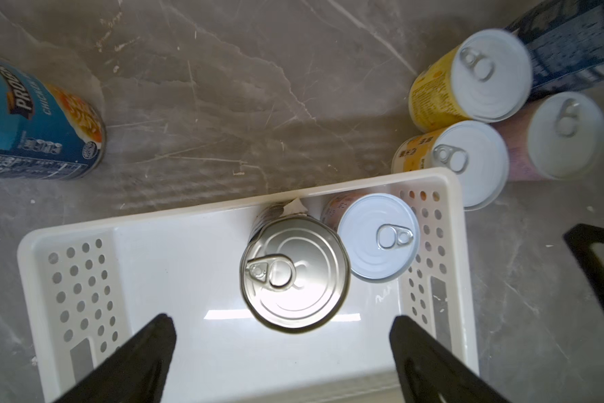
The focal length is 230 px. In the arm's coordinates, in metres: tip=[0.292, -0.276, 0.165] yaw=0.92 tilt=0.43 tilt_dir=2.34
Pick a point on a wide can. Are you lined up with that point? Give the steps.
Wide can: at (293, 262)
Spot straight below the gripper: (273, 275)
Offset right in the image ≈ 0.014 m
Offset up in the image ≈ 0.008 m
Image right, in the arm's axes = (cos(yaw), sin(yaw)) = (cos(0.92), sin(0.92)) = (0.606, 0.796)
Image up, in the arm's axes = (-sin(yaw), cos(yaw)) = (-0.796, 0.606)
Move = offset right × image right + offset up × image up = 0.014 × (0.606, 0.796) + 0.008 × (-0.796, 0.606) = (0.002, 0.016) m
Goal = tip + move = (0.292, -0.276) + (0.002, 0.016) = (0.294, -0.260) m
Length of the move = √(0.002² + 0.016²) = 0.016 m
Lined up (within 0.02 m)? 0.016 < 0.02, so yes
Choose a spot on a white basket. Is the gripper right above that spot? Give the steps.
White basket: at (169, 254)
Spot straight below the gripper: (273, 275)
Offset right in the image ≈ -0.110 m
Offset up in the image ≈ -0.014 m (as if seen from straight overhead; perspective puts the point's pixel above the landing spot)
Image right, in the arm's axes = (cos(yaw), sin(yaw)) = (cos(0.92), sin(0.92)) = (0.606, 0.796)
Image up, in the arm's axes = (-sin(yaw), cos(yaw)) = (-0.796, 0.606)
Move = offset right × image right + offset up × image up = -0.110 × (0.606, 0.796) + (-0.014) × (-0.796, 0.606) = (-0.056, -0.096) m
Goal = tip + move = (0.292, -0.276) + (-0.056, -0.096) = (0.236, -0.372) m
Length of the move = √((-0.056)² + (-0.096)²) = 0.111 m
Lined up (within 0.02 m)? 0.111 ≥ 0.02, so no
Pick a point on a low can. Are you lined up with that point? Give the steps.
Low can: at (26, 130)
Spot straight below the gripper: (273, 275)
Offset right in the image ≈ -0.175 m
Offset up in the image ≈ 0.093 m
Image right, in the arm's axes = (cos(yaw), sin(yaw)) = (cos(0.92), sin(0.92)) = (0.606, 0.796)
Image up, in the arm's axes = (-sin(yaw), cos(yaw)) = (-0.796, 0.606)
Move = offset right × image right + offset up × image up = -0.175 × (0.606, 0.796) + 0.093 × (-0.796, 0.606) = (-0.180, -0.083) m
Goal = tip + move = (0.292, -0.276) + (-0.180, -0.083) = (0.112, -0.359) m
Length of the move = √((-0.180)² + (-0.083)²) = 0.198 m
Lined up (within 0.02 m)? 0.198 ≥ 0.02, so no
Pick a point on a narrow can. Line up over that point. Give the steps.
Narrow can: at (475, 84)
Spot straight below the gripper: (273, 275)
Offset right in the image ≈ 0.182 m
Offset up in the image ≈ 0.139 m
Image right, in the arm's axes = (cos(yaw), sin(yaw)) = (cos(0.92), sin(0.92)) = (0.606, 0.796)
Image up, in the arm's axes = (-sin(yaw), cos(yaw)) = (-0.796, 0.606)
Move = offset right × image right + offset up × image up = 0.182 × (0.606, 0.796) + 0.139 × (-0.796, 0.606) = (0.000, 0.229) m
Goal = tip + move = (0.292, -0.276) + (0.000, 0.229) = (0.292, -0.047) m
Length of the move = √(0.000² + 0.229²) = 0.229 m
Lined up before the move (within 0.02 m)? 0.229 ≥ 0.02, so no
